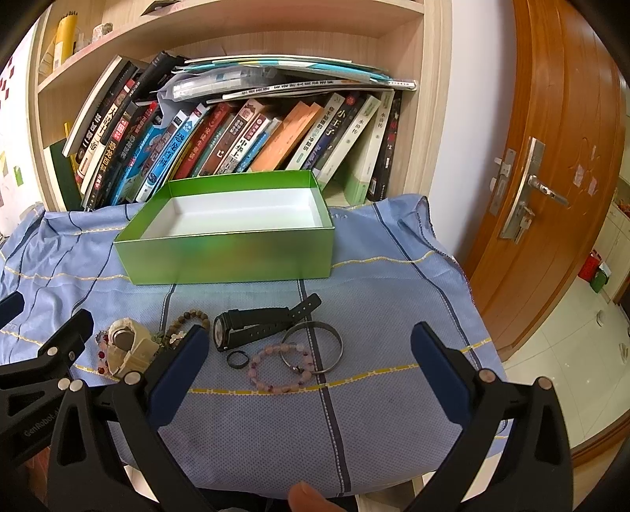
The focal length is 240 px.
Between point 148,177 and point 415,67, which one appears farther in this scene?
point 148,177

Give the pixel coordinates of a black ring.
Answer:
(237, 358)

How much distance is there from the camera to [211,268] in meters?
0.272

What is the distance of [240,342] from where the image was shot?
8.59 inches

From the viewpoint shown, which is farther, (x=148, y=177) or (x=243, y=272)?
(x=148, y=177)

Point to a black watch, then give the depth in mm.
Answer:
(256, 325), 220 mm

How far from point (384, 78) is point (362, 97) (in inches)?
3.06

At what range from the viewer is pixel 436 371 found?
79 mm

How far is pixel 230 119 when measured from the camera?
351 millimetres

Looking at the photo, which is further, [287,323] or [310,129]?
[310,129]

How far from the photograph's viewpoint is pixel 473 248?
405 millimetres

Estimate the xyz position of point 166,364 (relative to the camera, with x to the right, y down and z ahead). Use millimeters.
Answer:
(-52, 39, 70)

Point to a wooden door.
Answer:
(551,177)

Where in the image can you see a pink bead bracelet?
[282,368]

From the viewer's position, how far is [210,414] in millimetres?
164

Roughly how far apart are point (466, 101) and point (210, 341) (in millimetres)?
577

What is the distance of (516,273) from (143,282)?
28.77 inches

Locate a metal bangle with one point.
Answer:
(315,347)

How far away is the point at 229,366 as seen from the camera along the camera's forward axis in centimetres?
20.6

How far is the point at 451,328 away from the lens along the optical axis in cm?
23.5

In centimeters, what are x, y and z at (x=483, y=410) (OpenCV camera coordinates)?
(5.1, 4.5, 4.7)

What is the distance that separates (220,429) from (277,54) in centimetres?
65.4
